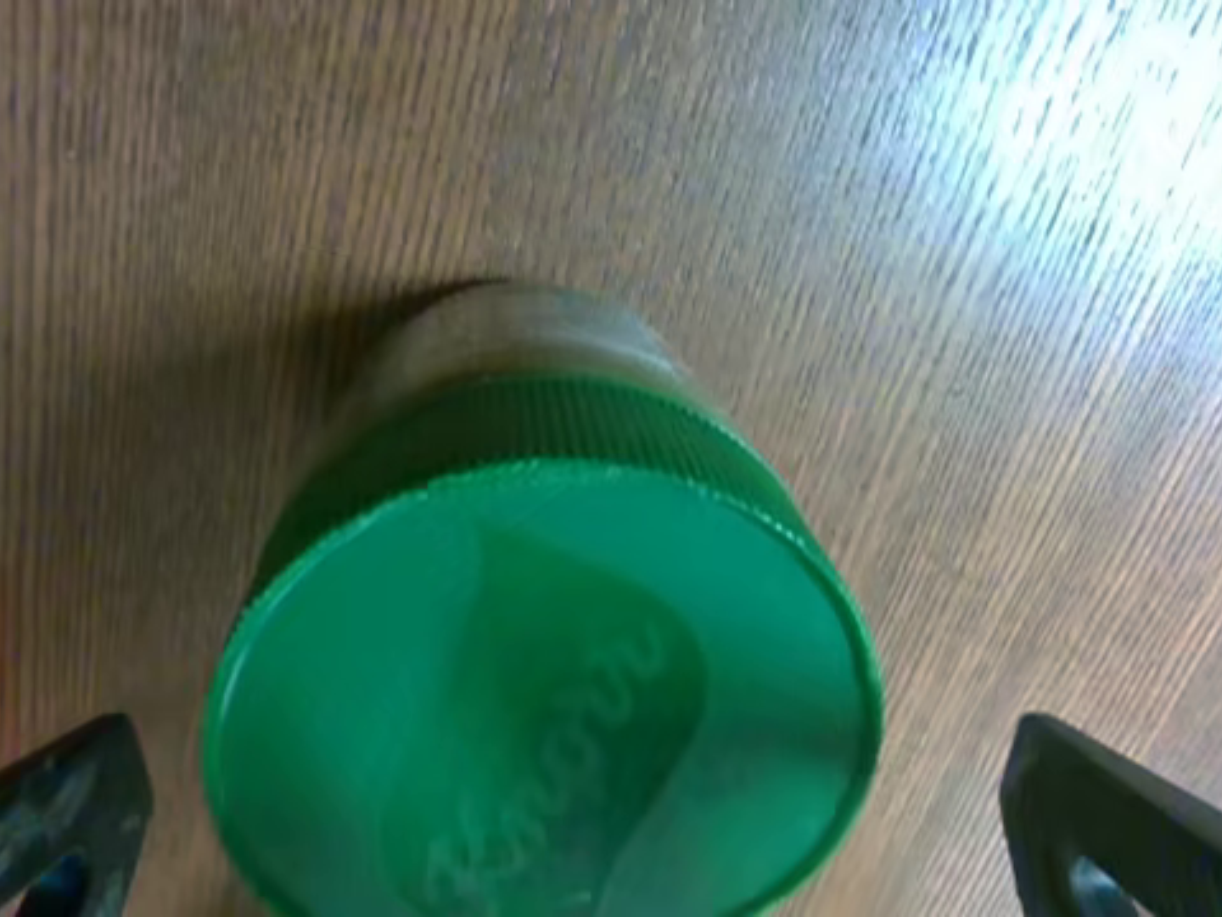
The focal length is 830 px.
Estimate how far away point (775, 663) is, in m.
0.078
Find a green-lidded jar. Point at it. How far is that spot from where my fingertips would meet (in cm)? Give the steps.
Where the fingertips would meet: pixel (581, 759), depth ≈ 9.5 cm
Green-lidded jar: pixel (548, 704), depth ≈ 7.8 cm
Forward = object depth - fingertip depth = 7.8 - 9.5 = -1.7 cm
Right of the fingertips ≈ -0.3 cm
Down from the fingertips ≈ -1.1 cm
Straight-line distance = √(forward² + right² + down²) = √((-1.7)² + (-0.3)² + (-1.1)²) = 2.0 cm
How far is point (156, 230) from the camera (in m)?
0.135
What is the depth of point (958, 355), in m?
0.158
